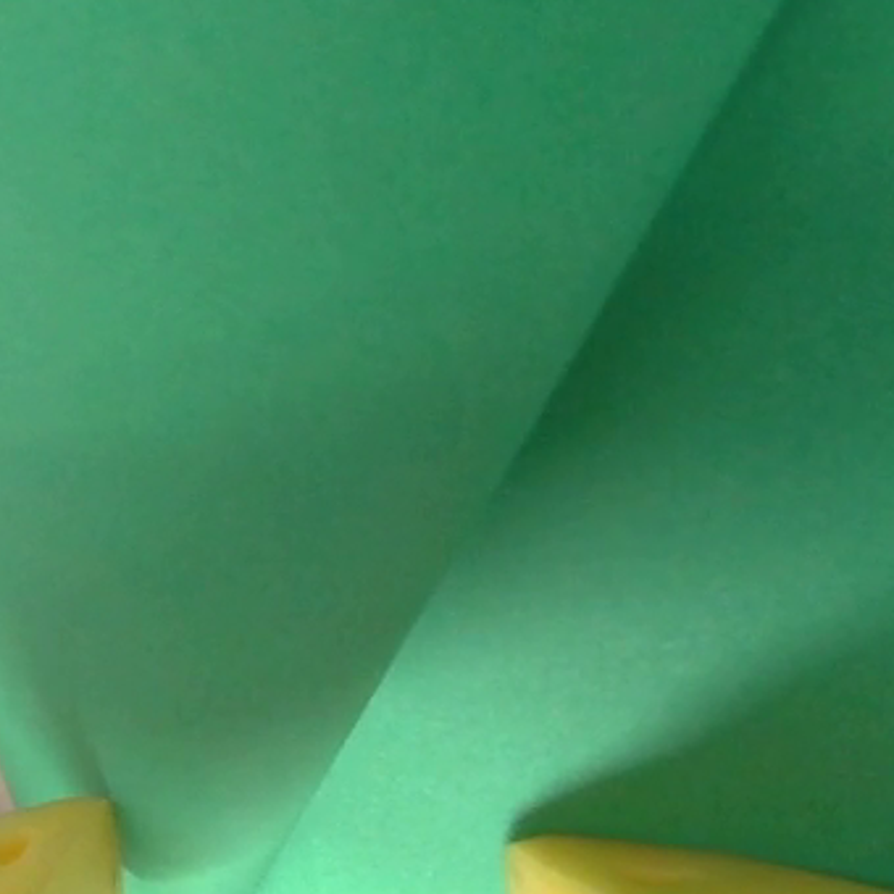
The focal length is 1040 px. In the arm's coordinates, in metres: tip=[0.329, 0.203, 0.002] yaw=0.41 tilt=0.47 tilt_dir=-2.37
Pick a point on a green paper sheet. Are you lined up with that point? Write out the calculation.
Green paper sheet: at (374, 524)
Going straight down, the gripper lands at: (339, 846)
Error right in the image ≈ 0.003 m
Error up in the image ≈ 0.039 m
Image right, in the arm's axes = (cos(yaw), sin(yaw)) = (cos(0.41), sin(0.41)) = (0.917, 0.399)
Image up, in the arm's axes = (-sin(yaw), cos(yaw)) = (-0.399, 0.917)
Move = error right × image right + error up × image up = 0.003 × (0.917, 0.399) + 0.039 × (-0.399, 0.917) = (-0.013, 0.037) m
Goal = tip + move = (0.329, 0.203) + (-0.013, 0.037) = (0.316, 0.240) m
Distance to move = √((-0.013)² + 0.037²) = 0.039 m
Lined up (within 0.02 m)? 0.039 ≥ 0.02, so no
